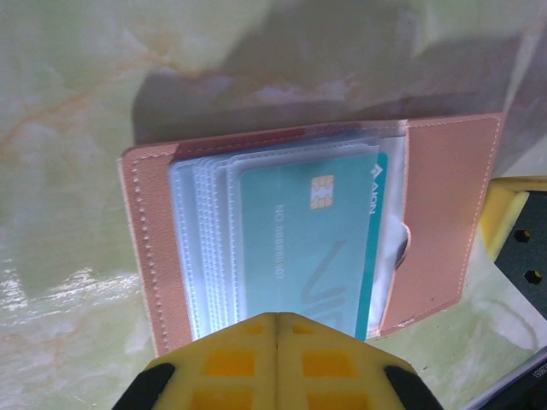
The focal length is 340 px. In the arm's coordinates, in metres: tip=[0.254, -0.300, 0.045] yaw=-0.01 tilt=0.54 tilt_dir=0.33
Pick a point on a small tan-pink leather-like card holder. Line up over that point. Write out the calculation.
Small tan-pink leather-like card holder: at (450, 149)
Where the gripper would land: (254, 284)
Error right in the picture: about 0.100 m
Error up in the picture: about 0.034 m
Picture right, in the arm's axes = (cos(yaw), sin(yaw)) = (cos(-0.01), sin(-0.01)) = (1.000, -0.010)
Picture up, in the arm's axes = (-sin(yaw), cos(yaw)) = (0.010, 1.000)
Move = error right * picture right + error up * picture up = 0.100 * (1.000, -0.010) + 0.034 * (0.010, 1.000) = (0.100, 0.033) m
Goal = tip + move = (0.254, -0.300) + (0.100, 0.033) = (0.354, -0.267) m
Distance to move = sqrt(0.100^2 + 0.033^2) = 0.105 m
Lined up before the move (within 0.02 m)? 0.105 >= 0.02, so no
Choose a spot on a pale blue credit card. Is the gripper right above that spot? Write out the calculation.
Pale blue credit card: at (304, 211)
Where the gripper would land: (254, 284)
Error right in the picture: about 0.017 m
Error up in the picture: about 0.022 m
Picture right, in the arm's axes = (cos(yaw), sin(yaw)) = (cos(-0.01), sin(-0.01)) = (1.000, -0.010)
Picture up, in the arm's axes = (-sin(yaw), cos(yaw)) = (0.010, 1.000)
Move = error right * picture right + error up * picture up = 0.017 * (1.000, -0.010) + 0.022 * (0.010, 1.000) = (0.017, 0.022) m
Goal = tip + move = (0.254, -0.300) + (0.017, 0.022) = (0.271, -0.278) m
Distance to move = sqrt(0.017^2 + 0.022^2) = 0.028 m
Lined up (within 0.02 m)? 0.028 >= 0.02, so no
